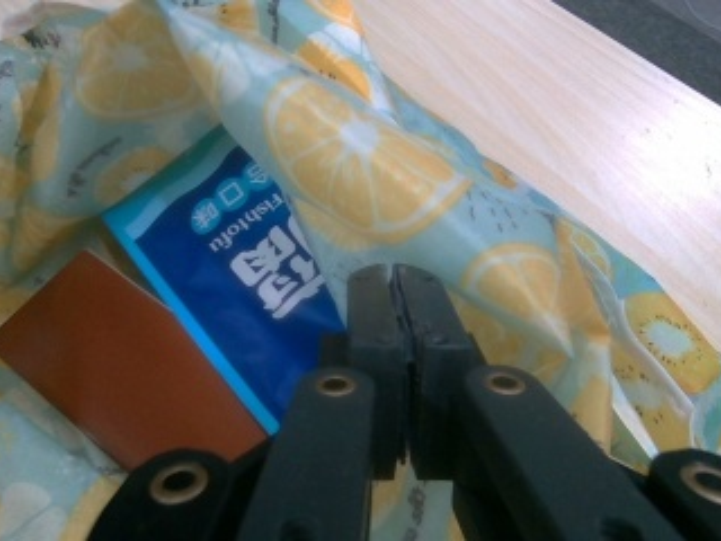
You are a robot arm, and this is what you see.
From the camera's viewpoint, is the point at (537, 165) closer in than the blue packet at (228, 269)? No
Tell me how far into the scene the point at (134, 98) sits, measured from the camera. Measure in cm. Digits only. 17.7
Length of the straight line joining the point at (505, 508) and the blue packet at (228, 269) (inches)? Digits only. 6.5
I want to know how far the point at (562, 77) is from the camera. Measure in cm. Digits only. 32.5
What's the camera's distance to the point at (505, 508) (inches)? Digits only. 2.3
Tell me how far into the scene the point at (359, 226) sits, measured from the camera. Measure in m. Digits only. 0.110
